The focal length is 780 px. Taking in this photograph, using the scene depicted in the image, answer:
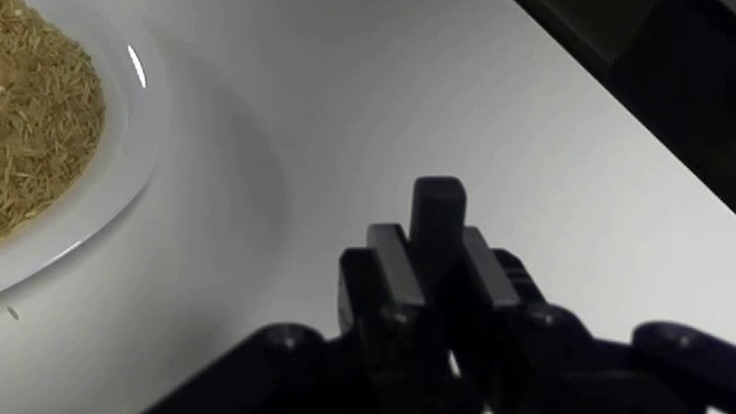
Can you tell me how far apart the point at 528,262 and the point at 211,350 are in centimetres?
15.5

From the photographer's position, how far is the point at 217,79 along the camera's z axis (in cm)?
39.9

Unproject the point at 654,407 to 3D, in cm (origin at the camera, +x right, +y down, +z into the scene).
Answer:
(3.5, 2.5, 10.2)

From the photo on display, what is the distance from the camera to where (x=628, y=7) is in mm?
752

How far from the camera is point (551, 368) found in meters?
0.114

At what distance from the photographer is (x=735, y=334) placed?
0.384 meters

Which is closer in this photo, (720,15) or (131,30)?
(131,30)

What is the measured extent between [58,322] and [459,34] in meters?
0.262

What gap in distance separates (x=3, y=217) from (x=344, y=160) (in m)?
0.162

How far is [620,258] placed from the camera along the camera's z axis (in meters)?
0.392

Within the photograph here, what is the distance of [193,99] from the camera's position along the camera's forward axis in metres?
0.390

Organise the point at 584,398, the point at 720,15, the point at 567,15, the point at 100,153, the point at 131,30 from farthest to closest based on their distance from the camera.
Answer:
the point at 567,15
the point at 720,15
the point at 131,30
the point at 100,153
the point at 584,398

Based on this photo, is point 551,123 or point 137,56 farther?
point 551,123

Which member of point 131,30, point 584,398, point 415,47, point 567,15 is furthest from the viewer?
point 567,15

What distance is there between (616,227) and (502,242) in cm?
6.0

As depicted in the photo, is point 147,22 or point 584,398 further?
point 147,22

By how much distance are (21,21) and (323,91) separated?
0.159 meters

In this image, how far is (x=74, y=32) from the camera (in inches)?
14.75

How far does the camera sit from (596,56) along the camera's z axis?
83.9 centimetres

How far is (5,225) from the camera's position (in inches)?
12.77

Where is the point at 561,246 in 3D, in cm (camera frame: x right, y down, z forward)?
(9.2, 1.9, 38.9)

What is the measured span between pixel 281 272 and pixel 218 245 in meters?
0.031

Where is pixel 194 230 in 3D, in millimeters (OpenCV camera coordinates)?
(-81, 11, 356)
